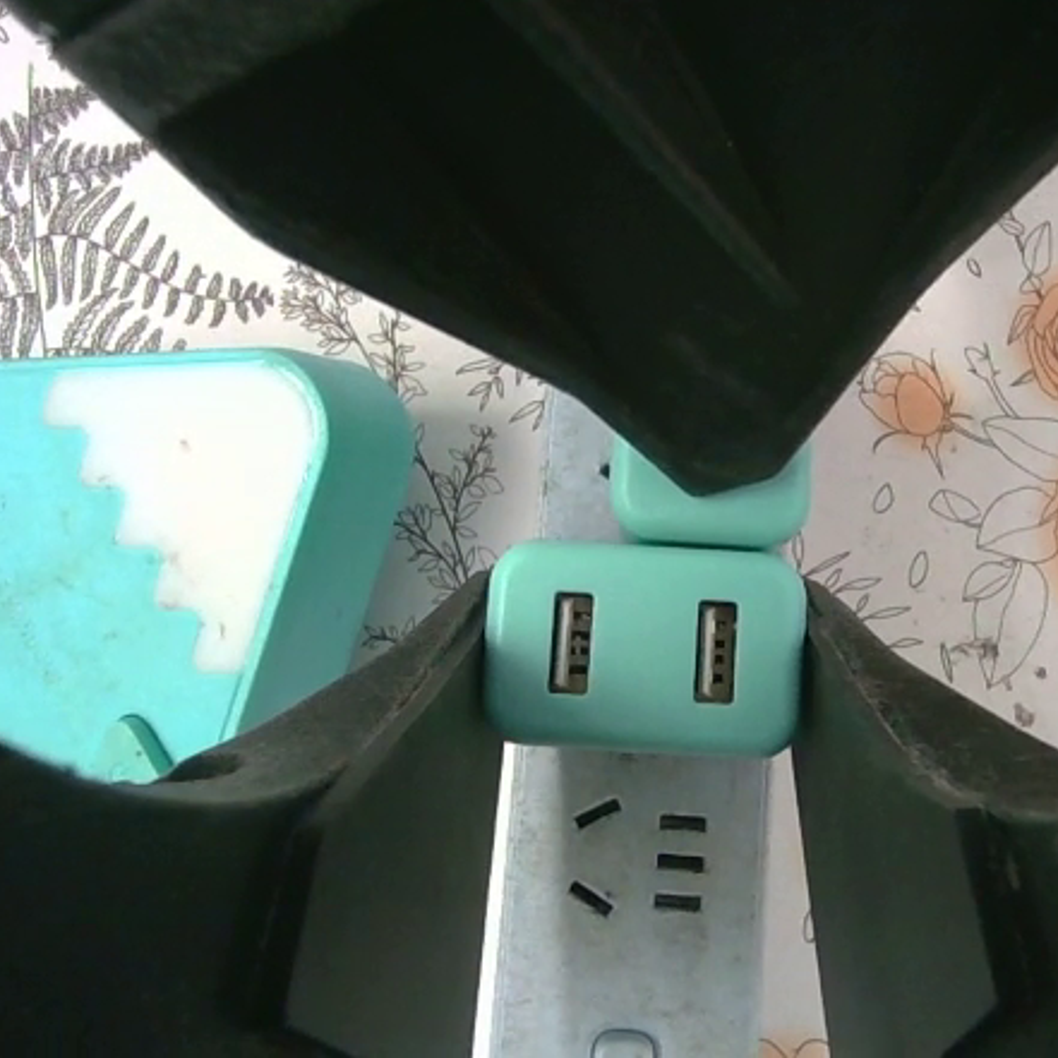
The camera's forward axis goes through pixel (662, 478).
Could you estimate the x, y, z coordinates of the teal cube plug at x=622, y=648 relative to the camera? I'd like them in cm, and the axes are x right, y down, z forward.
[-0.5, 2.1, 11.6]
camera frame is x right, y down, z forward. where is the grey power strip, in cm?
[-0.6, 6.5, 15.5]
